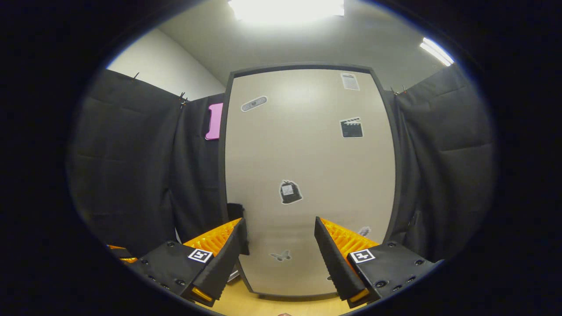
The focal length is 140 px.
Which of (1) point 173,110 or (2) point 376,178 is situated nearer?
(2) point 376,178

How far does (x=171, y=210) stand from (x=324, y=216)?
96.3 centimetres

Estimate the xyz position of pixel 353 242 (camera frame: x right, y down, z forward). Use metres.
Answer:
(0.058, 0.075, 0.085)

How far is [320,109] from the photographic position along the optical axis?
10.26 inches

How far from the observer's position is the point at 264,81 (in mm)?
283

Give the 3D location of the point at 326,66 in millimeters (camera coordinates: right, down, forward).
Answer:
(114, -275, 266)

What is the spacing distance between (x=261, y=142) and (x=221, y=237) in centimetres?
21.0

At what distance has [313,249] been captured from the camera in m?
0.243

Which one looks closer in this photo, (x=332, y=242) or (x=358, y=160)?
(x=332, y=242)

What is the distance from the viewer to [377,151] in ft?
0.780

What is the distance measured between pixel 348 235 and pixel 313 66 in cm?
38.4

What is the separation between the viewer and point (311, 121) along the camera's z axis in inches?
10.29

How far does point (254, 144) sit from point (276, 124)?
0.062 m

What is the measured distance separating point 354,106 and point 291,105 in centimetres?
13.7

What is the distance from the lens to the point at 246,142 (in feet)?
0.901

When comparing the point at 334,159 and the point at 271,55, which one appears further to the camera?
the point at 271,55

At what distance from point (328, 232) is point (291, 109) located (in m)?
0.252

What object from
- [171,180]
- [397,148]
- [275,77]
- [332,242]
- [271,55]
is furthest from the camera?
[271,55]

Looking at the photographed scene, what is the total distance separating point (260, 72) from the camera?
288 mm

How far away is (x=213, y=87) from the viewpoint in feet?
6.370

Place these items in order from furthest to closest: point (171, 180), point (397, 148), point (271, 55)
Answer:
point (271, 55), point (171, 180), point (397, 148)

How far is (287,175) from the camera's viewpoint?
0.854 ft

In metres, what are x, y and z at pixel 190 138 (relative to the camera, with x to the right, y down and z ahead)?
(-0.647, -0.179, 0.832)
